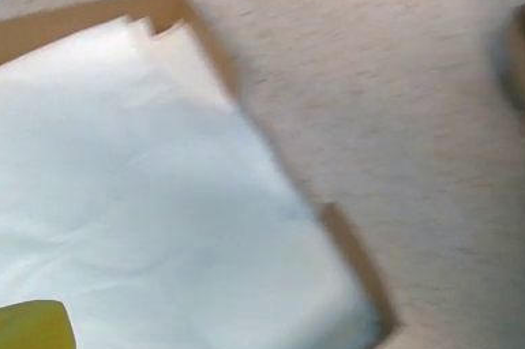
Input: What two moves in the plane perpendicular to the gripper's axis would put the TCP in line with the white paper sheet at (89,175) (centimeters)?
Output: It's 10.9 cm to the left and 4.9 cm down in the gripper's frame.
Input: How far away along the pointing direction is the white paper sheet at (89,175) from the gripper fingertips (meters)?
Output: I'd say 0.133 m.
